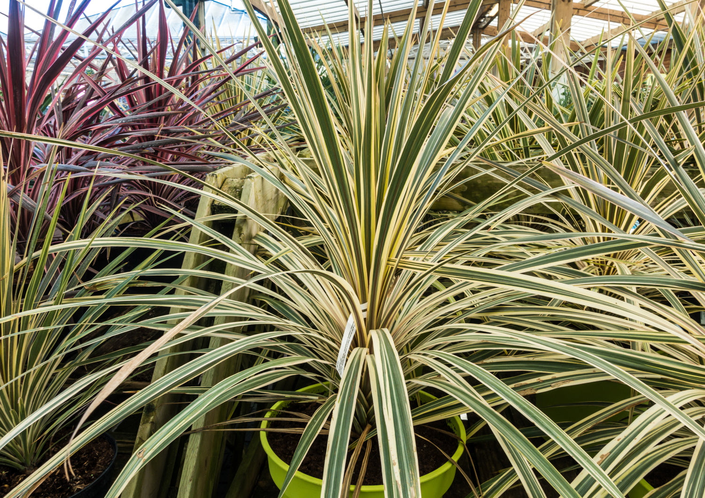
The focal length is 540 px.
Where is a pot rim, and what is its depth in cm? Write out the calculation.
Position in the image: (352, 487)
Edges: (259, 440), (459, 458)
Size in pixels = √((459 − 259)² + (458 − 440)²) = 201 px
True size ≈ 30.8 cm
Distance = focal length × true size / size in pixels = 540 × 30.8 / 201 = 82.7 cm
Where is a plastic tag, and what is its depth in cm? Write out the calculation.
Position in the image: (348, 340)
Edges: (338, 372), (361, 304)
Size in pixels = √((361 − 338)² + (372 − 304)²) = 72 px
True size ≈ 8.9 cm
Distance = focal length × true size / size in pixels = 540 × 8.9 / 72 = 66.8 cm
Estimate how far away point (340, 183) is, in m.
0.77
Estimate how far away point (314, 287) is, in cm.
87.5
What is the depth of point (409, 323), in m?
0.88
